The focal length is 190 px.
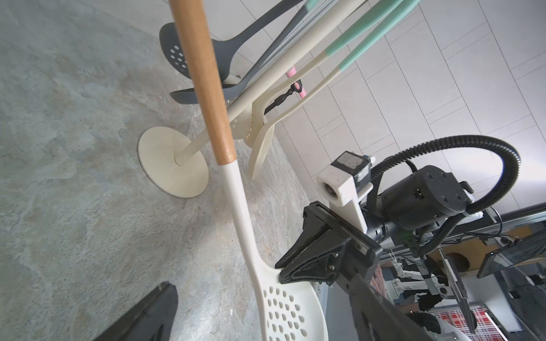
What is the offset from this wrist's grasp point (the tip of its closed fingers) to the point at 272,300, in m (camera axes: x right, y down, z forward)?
(0.008, 0.070, 0.107)

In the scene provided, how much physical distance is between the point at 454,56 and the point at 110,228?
43.09 inches

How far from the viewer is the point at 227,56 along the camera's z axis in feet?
0.893

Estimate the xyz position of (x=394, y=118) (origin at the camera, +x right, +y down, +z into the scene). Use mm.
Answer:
(545, -235, 803)

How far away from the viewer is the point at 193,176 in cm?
37.4

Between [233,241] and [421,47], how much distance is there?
3.043 ft

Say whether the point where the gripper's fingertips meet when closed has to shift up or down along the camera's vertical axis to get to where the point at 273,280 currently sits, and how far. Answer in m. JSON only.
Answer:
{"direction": "down", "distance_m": 0.054}

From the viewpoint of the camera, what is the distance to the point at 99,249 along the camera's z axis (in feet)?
0.711

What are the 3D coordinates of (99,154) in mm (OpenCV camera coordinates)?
(-223, -30, 257)

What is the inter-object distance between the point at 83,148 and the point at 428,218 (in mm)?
428

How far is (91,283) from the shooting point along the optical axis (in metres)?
0.200

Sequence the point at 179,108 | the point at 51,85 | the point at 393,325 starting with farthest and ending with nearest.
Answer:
1. the point at 179,108
2. the point at 51,85
3. the point at 393,325

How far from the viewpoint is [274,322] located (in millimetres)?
191

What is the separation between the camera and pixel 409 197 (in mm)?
224

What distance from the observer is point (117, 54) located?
349mm

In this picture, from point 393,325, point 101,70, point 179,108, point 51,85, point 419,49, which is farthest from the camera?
point 419,49

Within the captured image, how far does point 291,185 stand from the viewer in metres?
0.797

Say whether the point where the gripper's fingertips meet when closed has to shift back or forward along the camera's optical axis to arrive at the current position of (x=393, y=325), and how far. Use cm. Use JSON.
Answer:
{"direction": "back", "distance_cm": 3.3}

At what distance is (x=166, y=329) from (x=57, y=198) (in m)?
0.222

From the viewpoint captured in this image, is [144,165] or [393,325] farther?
[144,165]

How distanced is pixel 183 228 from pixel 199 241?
3.5 cm

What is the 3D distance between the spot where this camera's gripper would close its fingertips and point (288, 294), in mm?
143

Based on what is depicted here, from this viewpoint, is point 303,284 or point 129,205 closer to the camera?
point 303,284

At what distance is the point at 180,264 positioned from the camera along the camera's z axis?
0.933 feet

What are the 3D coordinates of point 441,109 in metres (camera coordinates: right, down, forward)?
(0.688, -0.254, 0.744)

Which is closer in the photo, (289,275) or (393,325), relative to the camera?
(393,325)

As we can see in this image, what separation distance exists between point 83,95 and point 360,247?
1.357 ft
